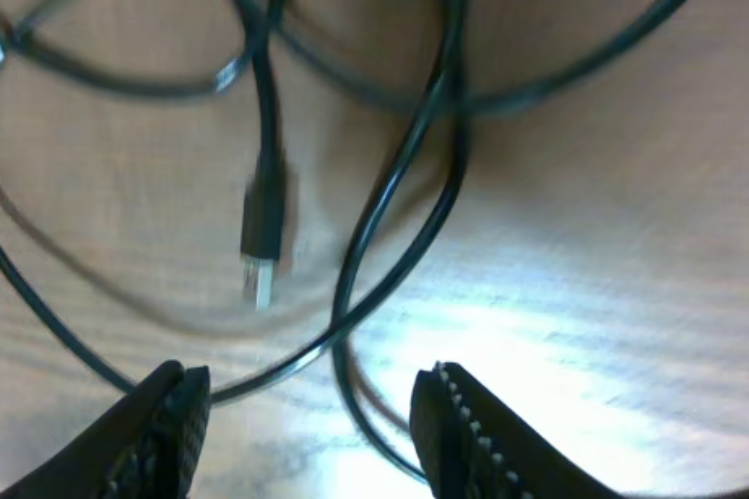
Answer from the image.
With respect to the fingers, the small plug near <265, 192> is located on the left.
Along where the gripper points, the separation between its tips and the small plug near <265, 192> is 7.2 centimetres.
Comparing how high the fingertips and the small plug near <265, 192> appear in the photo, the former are lower.
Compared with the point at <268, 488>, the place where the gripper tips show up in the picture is higher.
